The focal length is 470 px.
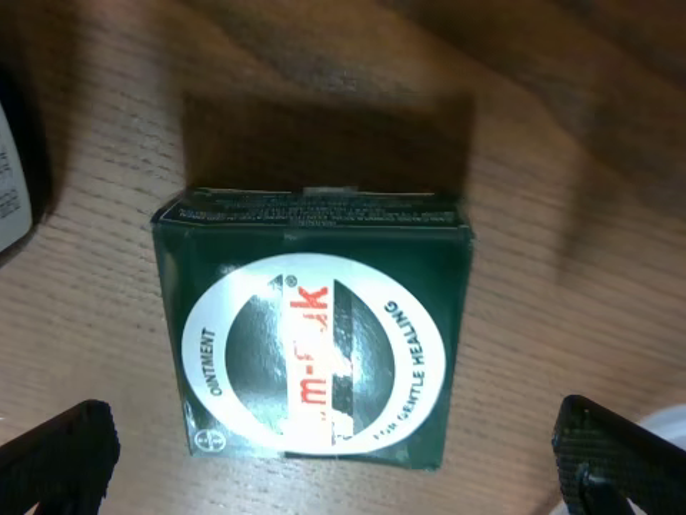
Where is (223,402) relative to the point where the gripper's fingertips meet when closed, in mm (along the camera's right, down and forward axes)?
(-22, -1, 8)

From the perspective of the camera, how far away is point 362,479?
0.154 m

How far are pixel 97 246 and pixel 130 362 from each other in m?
0.038

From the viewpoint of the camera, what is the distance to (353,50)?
0.093 m

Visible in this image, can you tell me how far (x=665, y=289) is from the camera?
117mm

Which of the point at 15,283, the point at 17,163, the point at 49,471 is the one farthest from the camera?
the point at 15,283

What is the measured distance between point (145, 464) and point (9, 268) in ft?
0.257

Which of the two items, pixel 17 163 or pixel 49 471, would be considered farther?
pixel 17 163

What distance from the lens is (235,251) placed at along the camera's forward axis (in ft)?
0.281

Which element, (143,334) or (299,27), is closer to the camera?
(299,27)

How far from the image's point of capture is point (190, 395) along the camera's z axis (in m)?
0.102

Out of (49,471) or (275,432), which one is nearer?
(49,471)

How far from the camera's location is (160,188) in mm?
107

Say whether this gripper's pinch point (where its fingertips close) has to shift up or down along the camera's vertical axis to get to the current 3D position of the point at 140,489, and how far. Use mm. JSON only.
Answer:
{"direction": "down", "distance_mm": 48}

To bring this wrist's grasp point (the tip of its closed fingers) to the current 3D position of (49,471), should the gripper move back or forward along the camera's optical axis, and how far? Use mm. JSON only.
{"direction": "back", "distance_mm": 23}

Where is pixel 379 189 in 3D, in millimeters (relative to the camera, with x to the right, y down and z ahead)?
(8, -15, 106)

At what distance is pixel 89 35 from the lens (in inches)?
3.60

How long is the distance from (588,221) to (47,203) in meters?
0.127

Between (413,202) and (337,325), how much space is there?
0.031 metres

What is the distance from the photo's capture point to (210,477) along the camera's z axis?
0.509ft

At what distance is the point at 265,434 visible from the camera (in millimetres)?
108

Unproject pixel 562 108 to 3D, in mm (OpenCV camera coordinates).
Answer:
(45, -31, 97)

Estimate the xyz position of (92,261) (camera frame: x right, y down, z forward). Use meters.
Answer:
(-0.064, 0.001, 0.116)

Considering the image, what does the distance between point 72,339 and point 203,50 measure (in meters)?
0.089

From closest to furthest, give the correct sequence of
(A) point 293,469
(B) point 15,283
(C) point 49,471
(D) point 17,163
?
(C) point 49,471
(D) point 17,163
(B) point 15,283
(A) point 293,469

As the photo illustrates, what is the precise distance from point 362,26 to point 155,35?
4.2 centimetres

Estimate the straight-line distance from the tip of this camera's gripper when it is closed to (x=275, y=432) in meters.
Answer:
0.018
